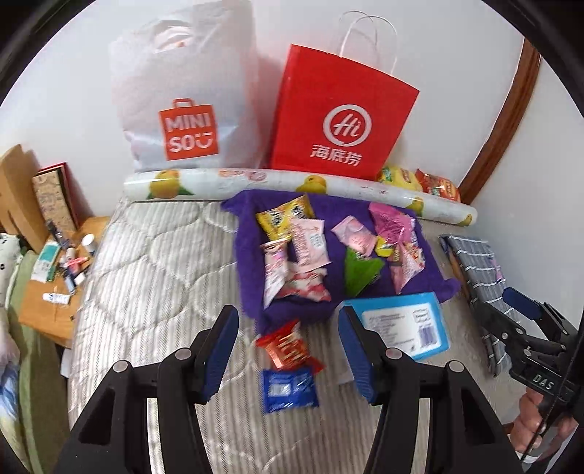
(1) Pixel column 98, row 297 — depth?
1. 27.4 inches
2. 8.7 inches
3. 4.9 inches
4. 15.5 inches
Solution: 2
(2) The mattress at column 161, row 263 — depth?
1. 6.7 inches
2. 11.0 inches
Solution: 2
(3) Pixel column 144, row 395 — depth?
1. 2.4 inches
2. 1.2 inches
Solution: 1
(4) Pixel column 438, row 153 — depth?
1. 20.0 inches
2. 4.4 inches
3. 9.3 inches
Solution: 1
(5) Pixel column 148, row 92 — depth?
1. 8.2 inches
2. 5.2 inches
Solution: 1
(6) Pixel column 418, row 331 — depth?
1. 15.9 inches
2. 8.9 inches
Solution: 2
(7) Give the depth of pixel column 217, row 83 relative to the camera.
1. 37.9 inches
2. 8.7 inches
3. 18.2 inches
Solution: 2
